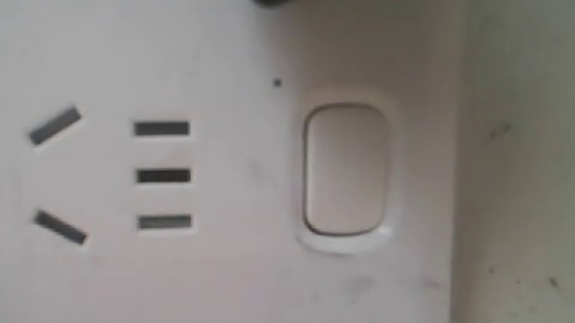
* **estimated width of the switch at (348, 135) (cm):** 1
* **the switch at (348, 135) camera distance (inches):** 3
